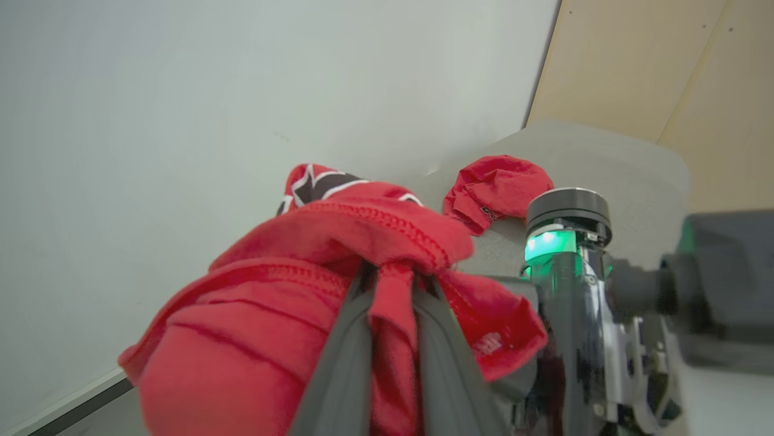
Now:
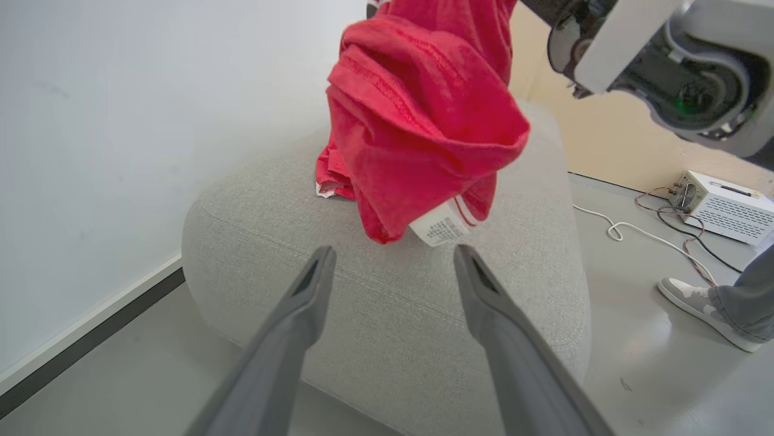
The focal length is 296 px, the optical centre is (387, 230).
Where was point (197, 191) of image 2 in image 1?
hidden
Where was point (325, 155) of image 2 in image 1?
[451, 195]
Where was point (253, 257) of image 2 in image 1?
hidden
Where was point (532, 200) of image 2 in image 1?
[634, 250]
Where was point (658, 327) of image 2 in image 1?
out of view
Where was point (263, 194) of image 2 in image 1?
hidden
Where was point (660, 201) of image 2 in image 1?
out of view
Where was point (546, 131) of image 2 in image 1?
[669, 177]
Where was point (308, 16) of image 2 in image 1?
[441, 69]
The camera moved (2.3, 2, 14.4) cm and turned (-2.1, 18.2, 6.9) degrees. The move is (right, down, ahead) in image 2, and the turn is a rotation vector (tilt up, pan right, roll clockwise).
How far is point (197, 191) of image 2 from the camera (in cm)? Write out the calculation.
Match in image 1: hidden, so can't triangulate
Estimated depth ≈ 65.3 cm
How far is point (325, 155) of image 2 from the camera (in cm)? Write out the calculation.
Match in image 1: (451, 195)
Lens distortion: small
With the camera's turn undone = (451, 195) rotated by (2.1, -18.2, -6.9) degrees = (351, 183)
Disparity in y = 183 − 155 = 28 px
Pixels from centre = 183 − 230 = -47 px
Depth = (focal length × move down − pixels from centre × move ahead) ÷ disparity = (296 × 2 − (-47) × 14.4) ÷ 28 = (592 − (-676.8)) ÷ 28 = 1268.8 ÷ 28 = 45.3 cm
